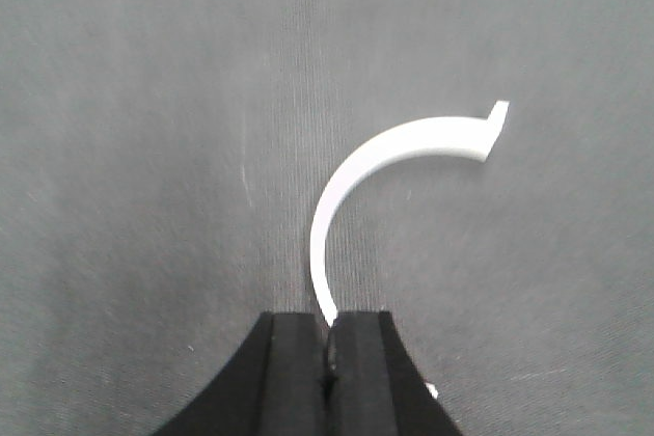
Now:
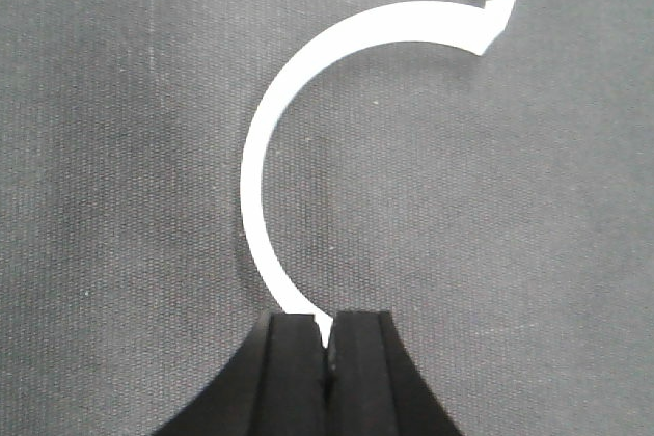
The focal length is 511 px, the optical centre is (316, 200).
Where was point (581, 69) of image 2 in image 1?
[570, 163]
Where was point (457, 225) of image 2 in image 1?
[485, 286]
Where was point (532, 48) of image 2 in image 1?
[527, 150]
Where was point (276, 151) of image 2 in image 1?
[335, 233]
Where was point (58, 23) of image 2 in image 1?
[179, 152]
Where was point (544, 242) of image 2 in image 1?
[561, 299]
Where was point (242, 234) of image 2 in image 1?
[312, 296]
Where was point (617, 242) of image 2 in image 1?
[625, 297]
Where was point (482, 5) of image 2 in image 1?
[484, 118]
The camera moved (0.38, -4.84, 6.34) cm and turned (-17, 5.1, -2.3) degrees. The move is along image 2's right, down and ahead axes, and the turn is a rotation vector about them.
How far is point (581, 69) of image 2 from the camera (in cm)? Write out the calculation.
Same point in image 1: (570, 163)
Lens distortion: small
Without the rotation = (570, 163) rotated by (17, -5.1, 2.3) degrees = (534, 17)
Shift in y = 17 - 69 = -52 px
Pixels from centre = 17 - 200 = -183 px
Depth = (focal length × move down - pixels from centre × move ahead) / shift = (511 × (-4.84) - (-183) × 6.34) / (-52) = (-2473.24 - (-1160.22)) / (-52) = -1313.02 / (-52) = 25.3 cm
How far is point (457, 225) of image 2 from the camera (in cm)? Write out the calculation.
Same point in image 1: (485, 286)
Lens distortion: small
Without the rotation = (485, 286) rotated by (17, -5.1, 2.3) degrees = (434, 139)
Shift in y = 139 - 225 = -86 px
Pixels from centre = 139 - 200 = -61 px
Depth = (focal length × move down - pixels from centre × move ahead) / shift = (511 × (-4.84) - (-61) × 6.34) / (-86) = (-2473.24 - (-386.74)) / (-86) = -2086.5 / (-86) = 24.3 cm
